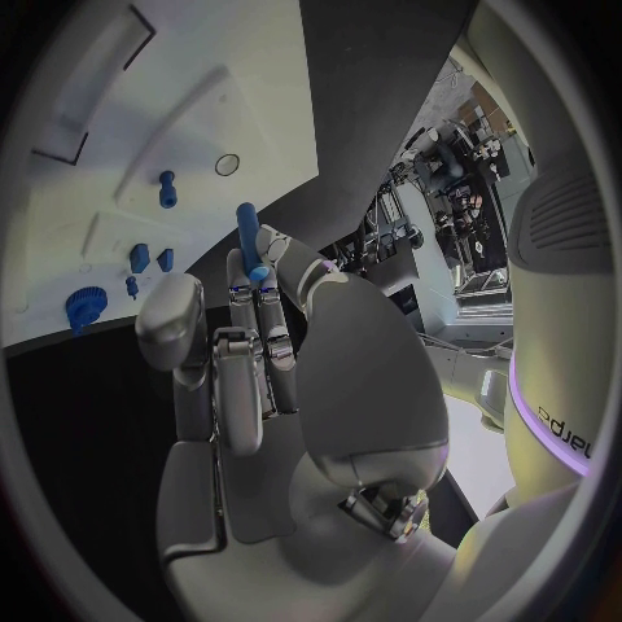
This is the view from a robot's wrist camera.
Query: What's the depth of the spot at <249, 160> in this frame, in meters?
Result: 0.13 m or so.
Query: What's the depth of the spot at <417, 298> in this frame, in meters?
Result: 2.73 m or so.
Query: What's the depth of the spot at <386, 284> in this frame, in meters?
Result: 1.45 m or so.
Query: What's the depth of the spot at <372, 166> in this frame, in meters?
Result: 0.25 m or so.
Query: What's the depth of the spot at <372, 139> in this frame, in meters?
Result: 0.18 m or so.
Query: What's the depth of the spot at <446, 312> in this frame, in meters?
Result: 2.66 m or so.
